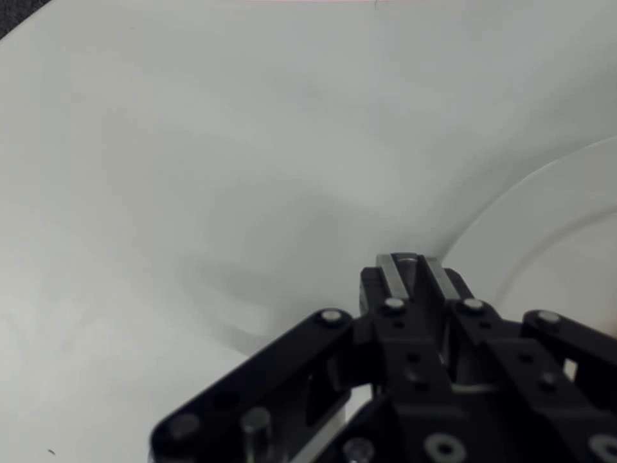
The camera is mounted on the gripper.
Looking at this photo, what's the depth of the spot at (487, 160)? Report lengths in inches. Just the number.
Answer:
9.6
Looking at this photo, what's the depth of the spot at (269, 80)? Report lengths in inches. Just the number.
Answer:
10.1
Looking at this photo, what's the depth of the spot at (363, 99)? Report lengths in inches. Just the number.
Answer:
9.8
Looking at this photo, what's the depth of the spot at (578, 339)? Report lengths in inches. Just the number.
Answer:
4.3
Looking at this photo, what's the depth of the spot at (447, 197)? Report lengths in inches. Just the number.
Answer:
10.0
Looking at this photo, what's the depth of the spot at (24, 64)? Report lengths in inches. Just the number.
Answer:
11.2
